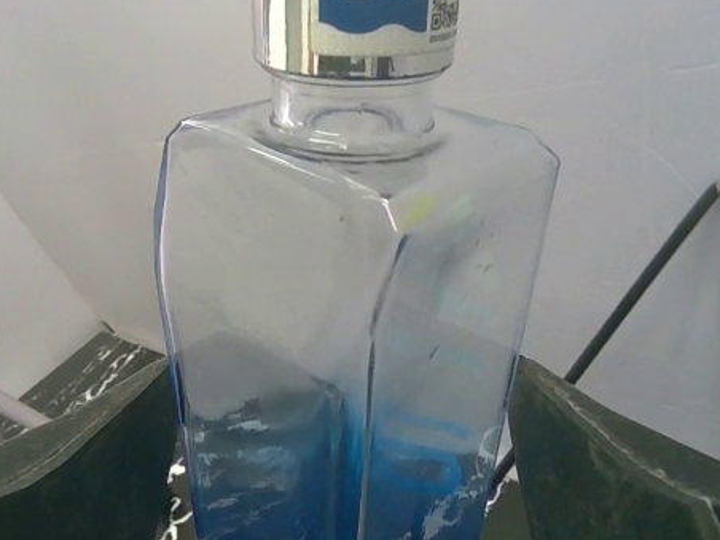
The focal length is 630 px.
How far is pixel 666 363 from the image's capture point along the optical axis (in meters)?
0.274

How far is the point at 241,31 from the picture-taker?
324mm

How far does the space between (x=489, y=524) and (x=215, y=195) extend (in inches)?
12.40

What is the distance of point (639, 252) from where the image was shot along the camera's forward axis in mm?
251

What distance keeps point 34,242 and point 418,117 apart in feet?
2.597

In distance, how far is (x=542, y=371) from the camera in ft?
0.438

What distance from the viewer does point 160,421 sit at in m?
0.124

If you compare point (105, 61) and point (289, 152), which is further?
point (105, 61)

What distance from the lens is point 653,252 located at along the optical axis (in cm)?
24.8

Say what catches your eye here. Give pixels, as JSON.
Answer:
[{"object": "bottle", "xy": [360, 429]}]

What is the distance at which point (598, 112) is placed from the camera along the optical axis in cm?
23.0

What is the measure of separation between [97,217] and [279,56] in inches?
22.01

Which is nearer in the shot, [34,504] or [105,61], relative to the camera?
[34,504]

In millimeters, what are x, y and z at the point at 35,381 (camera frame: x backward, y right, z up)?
(-789, -418, -144)

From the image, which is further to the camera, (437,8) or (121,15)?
(121,15)

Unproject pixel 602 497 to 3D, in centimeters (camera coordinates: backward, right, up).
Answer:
(-8.9, 3.5, -3.3)

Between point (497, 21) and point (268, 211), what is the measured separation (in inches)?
6.44

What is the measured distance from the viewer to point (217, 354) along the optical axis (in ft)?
0.398
